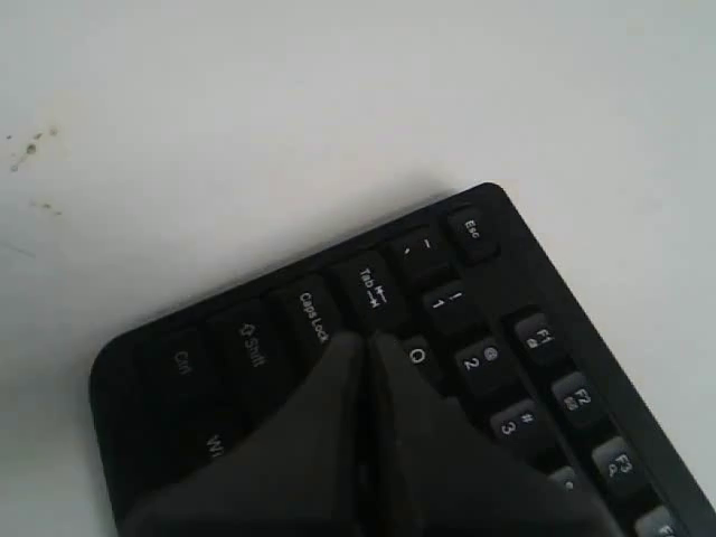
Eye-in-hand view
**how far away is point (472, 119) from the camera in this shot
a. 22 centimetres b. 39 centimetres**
a. 22 centimetres

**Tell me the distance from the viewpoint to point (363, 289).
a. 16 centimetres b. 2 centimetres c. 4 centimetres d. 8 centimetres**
a. 16 centimetres

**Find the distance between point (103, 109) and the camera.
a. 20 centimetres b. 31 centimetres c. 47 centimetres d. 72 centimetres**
a. 20 centimetres

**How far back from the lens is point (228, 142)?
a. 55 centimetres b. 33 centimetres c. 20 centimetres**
c. 20 centimetres

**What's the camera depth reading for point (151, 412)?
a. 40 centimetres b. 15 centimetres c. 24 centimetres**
b. 15 centimetres

